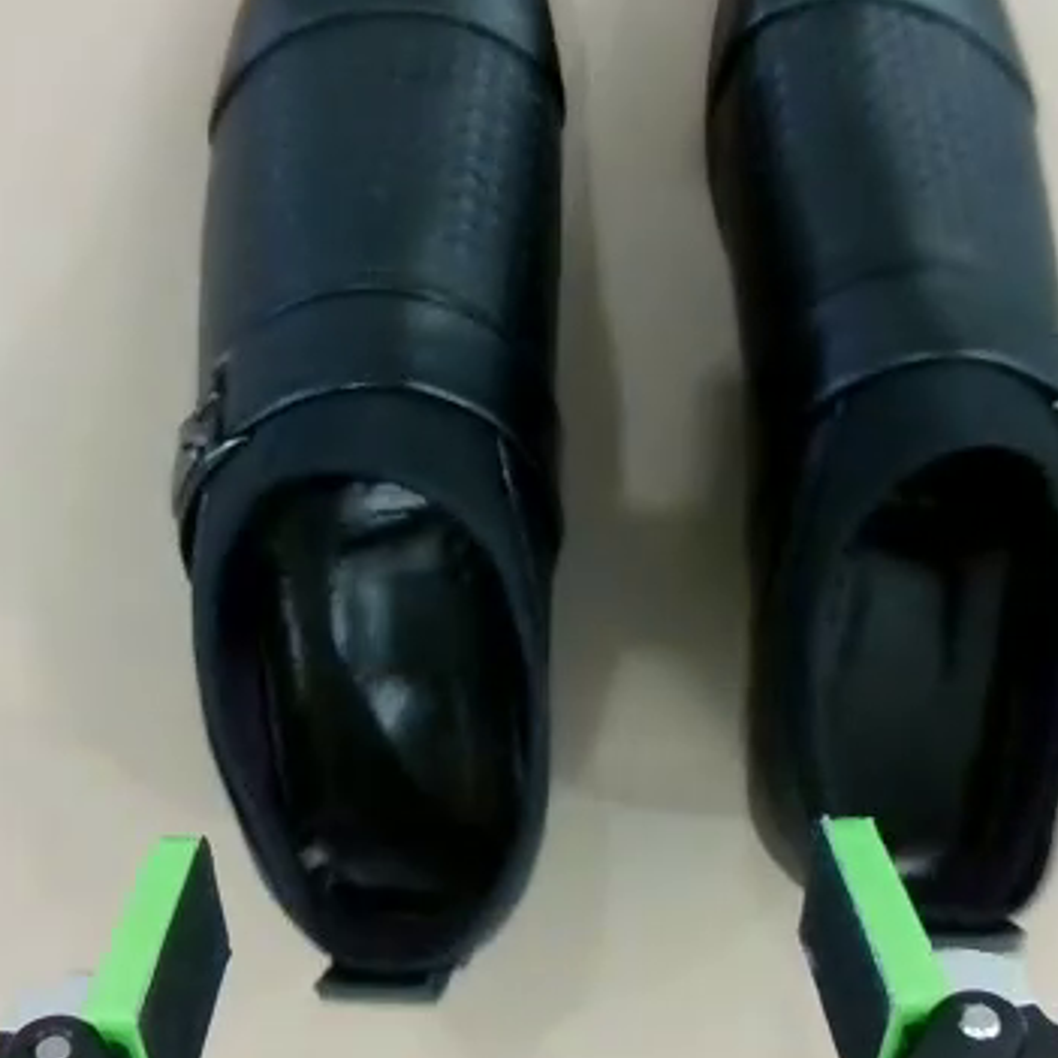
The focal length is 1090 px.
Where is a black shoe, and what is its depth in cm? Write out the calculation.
Position in the image: (366, 486)
Opposite edges: (201, 399), (553, 401)
Size in the image = √((553 - 201)² + (401 - 399)²) = 352 px
Physical size ≈ 7.1 cm
Distance from the camera = focal length · physical size / size in the image = 1090 · 7.1 / 352 = 22.0 cm
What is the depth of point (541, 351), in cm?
22.2
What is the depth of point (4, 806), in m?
0.302
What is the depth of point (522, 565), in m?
0.197
